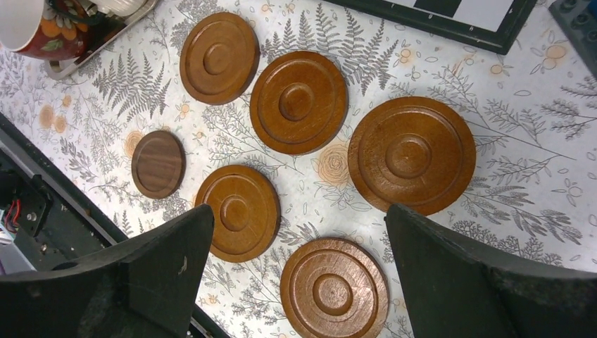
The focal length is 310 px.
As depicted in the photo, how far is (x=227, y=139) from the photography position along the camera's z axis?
1.185ft

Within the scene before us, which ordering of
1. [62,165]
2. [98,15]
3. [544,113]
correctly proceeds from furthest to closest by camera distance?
[62,165]
[98,15]
[544,113]

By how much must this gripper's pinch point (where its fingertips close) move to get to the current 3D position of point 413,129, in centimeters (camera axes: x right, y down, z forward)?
(10.2, -5.7, 12.5)

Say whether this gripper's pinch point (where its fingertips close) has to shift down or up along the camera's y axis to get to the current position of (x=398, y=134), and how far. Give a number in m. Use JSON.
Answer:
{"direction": "up", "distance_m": 0.053}

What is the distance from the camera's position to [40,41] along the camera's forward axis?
1.263 feet

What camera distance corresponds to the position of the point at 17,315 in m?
0.05

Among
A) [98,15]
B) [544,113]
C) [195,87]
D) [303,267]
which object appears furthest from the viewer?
[98,15]

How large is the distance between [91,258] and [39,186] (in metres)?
0.55

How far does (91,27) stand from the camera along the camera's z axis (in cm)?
42.7

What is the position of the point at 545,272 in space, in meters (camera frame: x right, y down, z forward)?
(0.052, 0.021, 0.064)

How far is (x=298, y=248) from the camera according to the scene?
31.3cm

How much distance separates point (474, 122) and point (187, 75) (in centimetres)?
32.1

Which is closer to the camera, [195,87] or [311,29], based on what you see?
[311,29]

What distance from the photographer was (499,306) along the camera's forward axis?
6.5cm

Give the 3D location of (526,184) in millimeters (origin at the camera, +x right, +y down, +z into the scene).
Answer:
(185, 10, 248)

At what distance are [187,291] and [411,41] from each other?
283mm

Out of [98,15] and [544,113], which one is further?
[98,15]

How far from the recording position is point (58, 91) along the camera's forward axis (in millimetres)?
490

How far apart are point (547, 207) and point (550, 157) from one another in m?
0.04

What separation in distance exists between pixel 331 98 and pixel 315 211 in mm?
116

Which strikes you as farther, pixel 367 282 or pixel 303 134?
pixel 303 134

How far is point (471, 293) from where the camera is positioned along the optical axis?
0.08 meters

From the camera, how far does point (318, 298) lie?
0.997 feet

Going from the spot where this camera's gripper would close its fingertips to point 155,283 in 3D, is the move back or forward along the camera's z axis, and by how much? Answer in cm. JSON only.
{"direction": "back", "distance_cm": 5.8}

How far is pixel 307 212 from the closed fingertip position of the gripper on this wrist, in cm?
17.2

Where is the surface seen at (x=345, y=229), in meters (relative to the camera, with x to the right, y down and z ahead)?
(0.044, 0.057, 0.303)

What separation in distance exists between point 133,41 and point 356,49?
326mm
